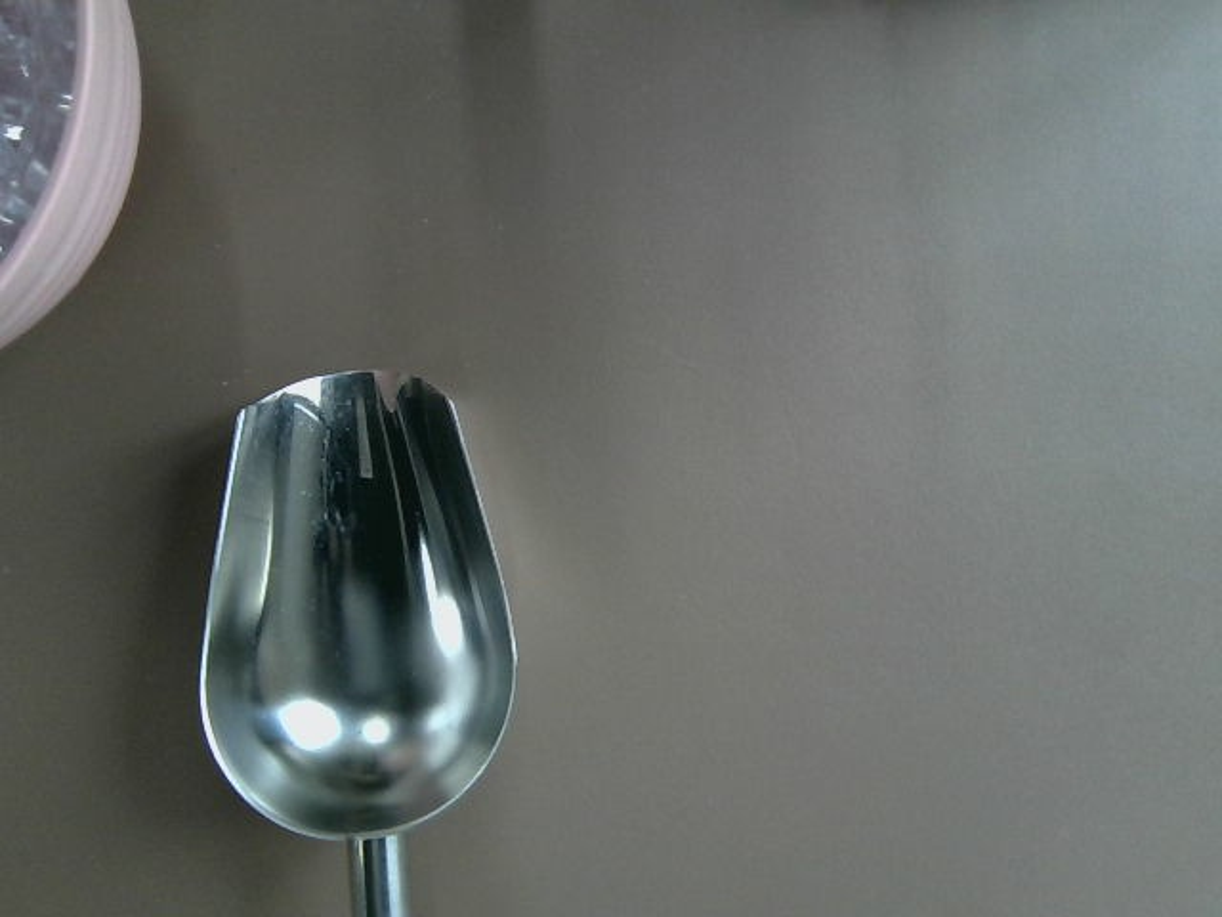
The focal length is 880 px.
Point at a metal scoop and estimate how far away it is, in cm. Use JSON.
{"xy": [358, 673], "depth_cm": 28.9}
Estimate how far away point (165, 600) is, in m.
0.308
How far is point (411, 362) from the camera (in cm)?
30.9
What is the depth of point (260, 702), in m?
0.284
